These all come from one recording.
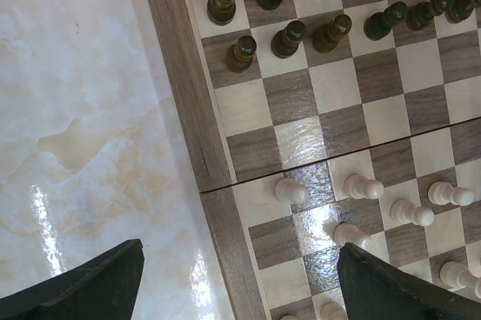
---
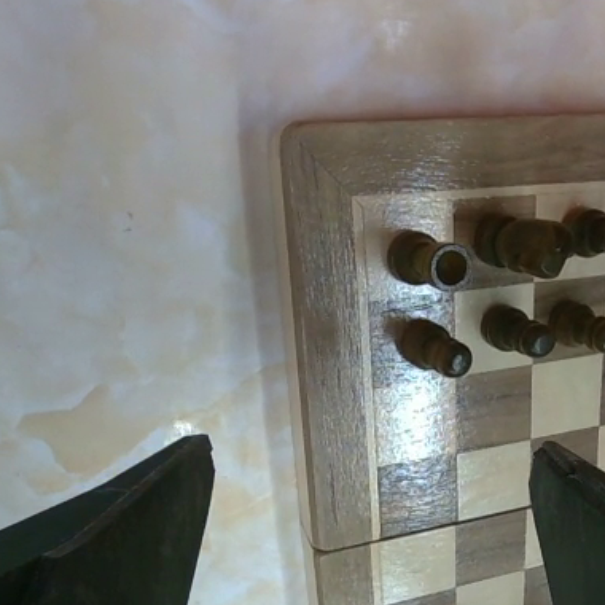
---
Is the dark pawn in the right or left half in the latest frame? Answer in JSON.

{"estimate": "right"}

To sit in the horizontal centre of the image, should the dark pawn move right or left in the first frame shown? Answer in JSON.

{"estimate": "left"}

